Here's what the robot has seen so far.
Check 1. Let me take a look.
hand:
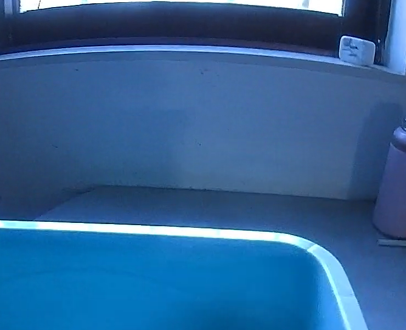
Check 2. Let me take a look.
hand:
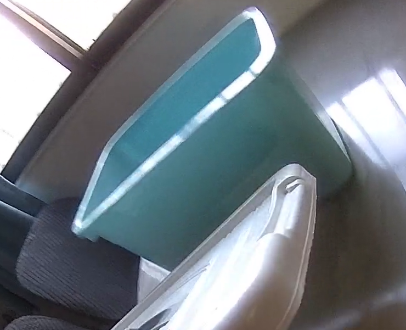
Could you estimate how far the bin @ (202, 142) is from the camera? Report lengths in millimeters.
391 millimeters or so.

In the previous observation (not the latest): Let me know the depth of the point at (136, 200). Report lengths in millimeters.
Somewhere near 672 millimeters.

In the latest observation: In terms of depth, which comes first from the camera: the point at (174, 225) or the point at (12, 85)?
Pretty sure it's the point at (174, 225).

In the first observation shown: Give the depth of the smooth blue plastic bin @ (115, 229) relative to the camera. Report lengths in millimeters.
About 258 millimeters.

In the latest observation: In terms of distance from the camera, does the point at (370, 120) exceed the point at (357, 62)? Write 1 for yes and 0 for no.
0

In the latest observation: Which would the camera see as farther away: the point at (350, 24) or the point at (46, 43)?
The point at (46, 43) is deeper.

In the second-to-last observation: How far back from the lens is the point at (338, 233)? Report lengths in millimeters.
Roughly 595 millimeters.

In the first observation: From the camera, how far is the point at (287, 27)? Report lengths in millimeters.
The depth is 724 millimeters.

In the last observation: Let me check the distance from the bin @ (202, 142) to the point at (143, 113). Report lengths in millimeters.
It comes to 243 millimeters.

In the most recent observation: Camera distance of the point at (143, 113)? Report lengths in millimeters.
The depth is 610 millimeters.

